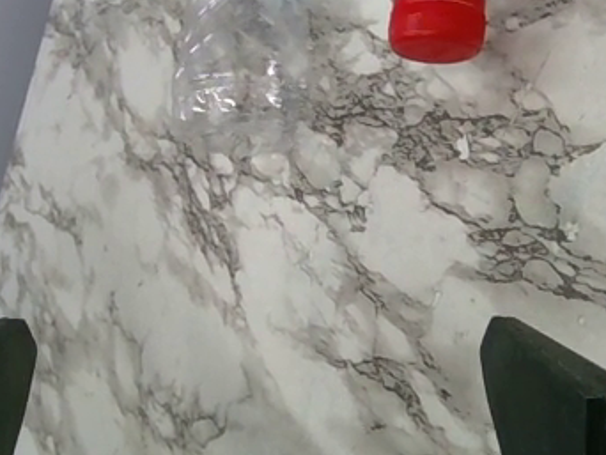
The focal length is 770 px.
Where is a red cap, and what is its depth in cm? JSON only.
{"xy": [435, 6], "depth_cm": 24.6}
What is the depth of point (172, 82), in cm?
45.9
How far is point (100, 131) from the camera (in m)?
0.532
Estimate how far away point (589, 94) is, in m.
0.248
